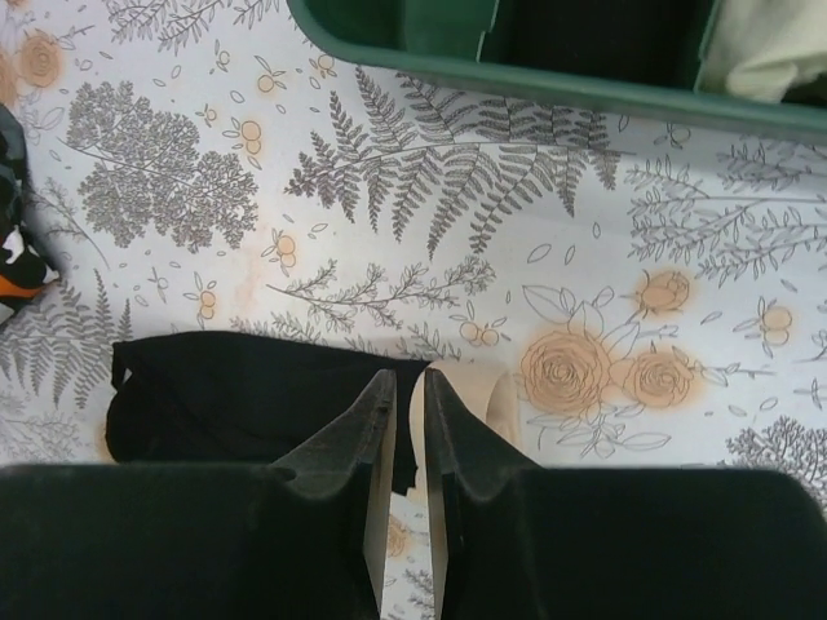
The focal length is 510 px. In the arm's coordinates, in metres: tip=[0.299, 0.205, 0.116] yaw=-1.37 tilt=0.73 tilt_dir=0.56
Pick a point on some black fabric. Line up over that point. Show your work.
Black fabric: pixel (204, 394)
Spot straight below the gripper: (476, 315)
Gap right in the image ~ -0.146 m
Gap up in the image ~ -0.049 m
Image right, in the arm's axes = (cos(yaw), sin(yaw)) = (cos(-1.37), sin(-1.37)) = (0.199, -0.980)
Image up, in the arm's axes = (-sin(yaw), cos(yaw)) = (0.980, 0.199)
Move = gap right * image right + gap up * image up = -0.146 * (0.199, -0.980) + (-0.049) * (0.980, 0.199) = (-0.077, 0.133) m
New position = tip + move = (0.299, 0.205) + (-0.077, 0.133) = (0.222, 0.338) m
Distance to move = sqrt((-0.077)**2 + 0.133**2) = 0.154 m
Lined up to begin with (within 0.02 m)? 0.154 >= 0.02, so no
